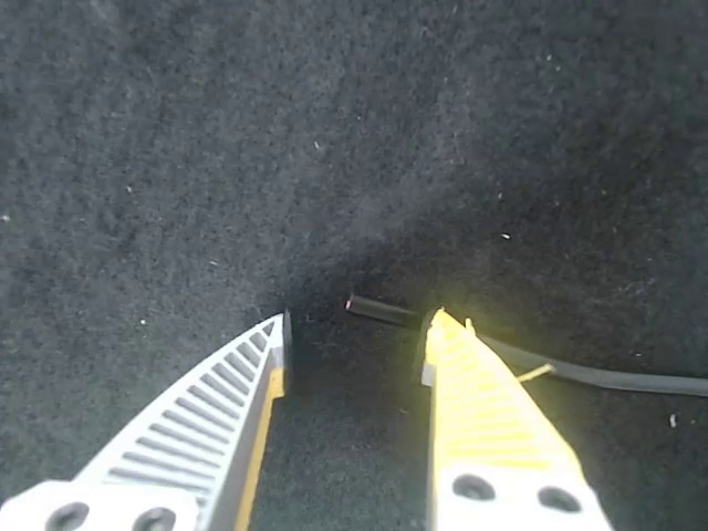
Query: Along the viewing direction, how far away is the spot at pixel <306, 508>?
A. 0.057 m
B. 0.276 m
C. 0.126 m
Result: C
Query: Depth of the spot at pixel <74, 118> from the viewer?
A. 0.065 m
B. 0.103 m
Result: B
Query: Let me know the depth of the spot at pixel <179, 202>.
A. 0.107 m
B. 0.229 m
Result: A
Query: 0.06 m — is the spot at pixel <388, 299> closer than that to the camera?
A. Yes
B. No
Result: B
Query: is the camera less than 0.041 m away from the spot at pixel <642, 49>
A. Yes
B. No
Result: B
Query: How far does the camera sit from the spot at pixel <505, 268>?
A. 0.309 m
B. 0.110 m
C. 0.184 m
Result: B
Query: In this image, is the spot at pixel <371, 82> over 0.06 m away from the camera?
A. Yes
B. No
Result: A
